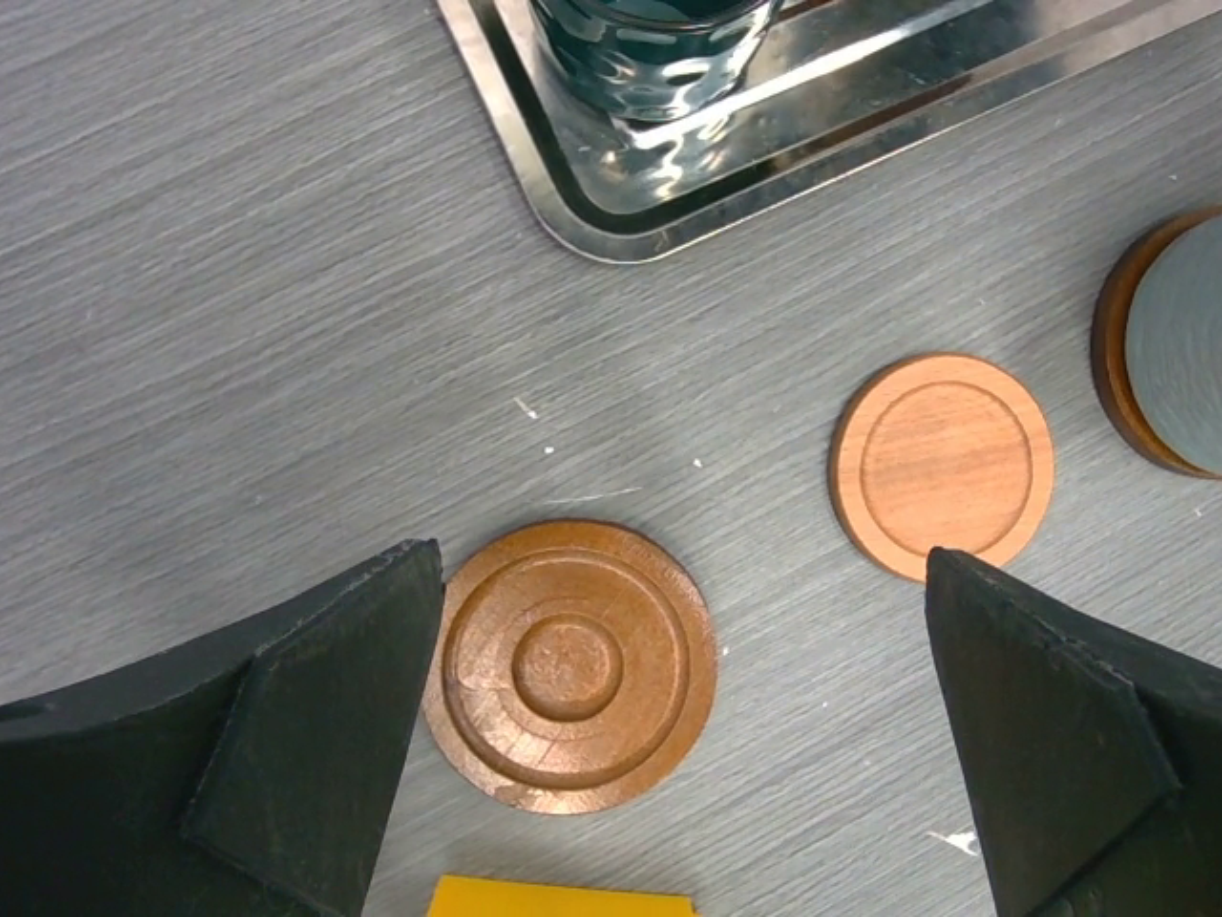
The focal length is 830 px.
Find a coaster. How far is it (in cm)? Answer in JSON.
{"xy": [573, 673], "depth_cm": 30.7}
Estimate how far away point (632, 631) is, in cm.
30.6
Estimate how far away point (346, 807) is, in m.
0.110
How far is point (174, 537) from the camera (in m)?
0.293
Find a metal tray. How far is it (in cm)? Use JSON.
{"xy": [877, 71], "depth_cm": 31.4}
